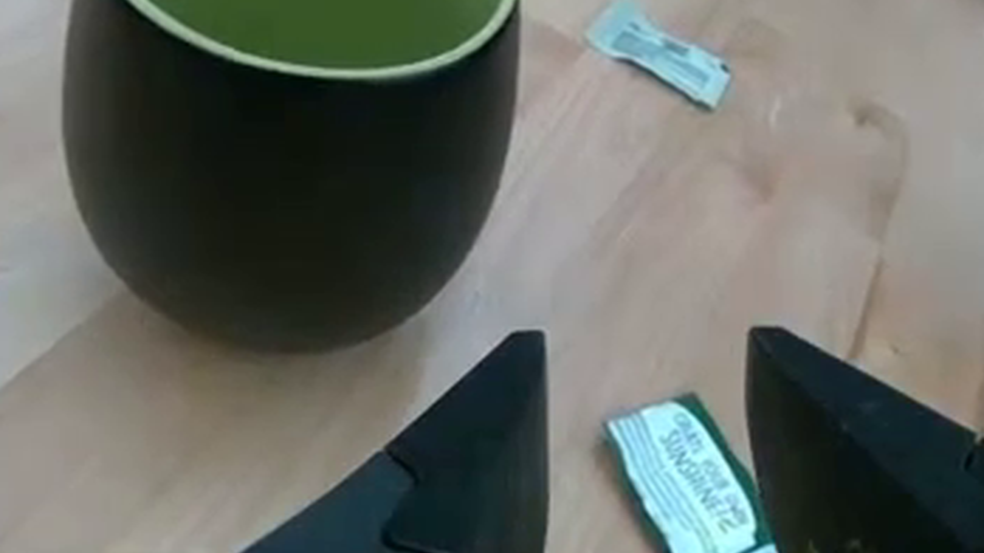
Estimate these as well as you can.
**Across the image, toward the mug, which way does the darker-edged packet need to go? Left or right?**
Left

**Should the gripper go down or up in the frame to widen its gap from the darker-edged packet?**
Up

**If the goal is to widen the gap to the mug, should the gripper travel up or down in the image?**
Down

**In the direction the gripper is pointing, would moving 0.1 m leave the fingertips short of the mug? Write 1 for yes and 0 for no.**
0

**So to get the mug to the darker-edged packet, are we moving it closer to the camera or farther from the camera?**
Farther

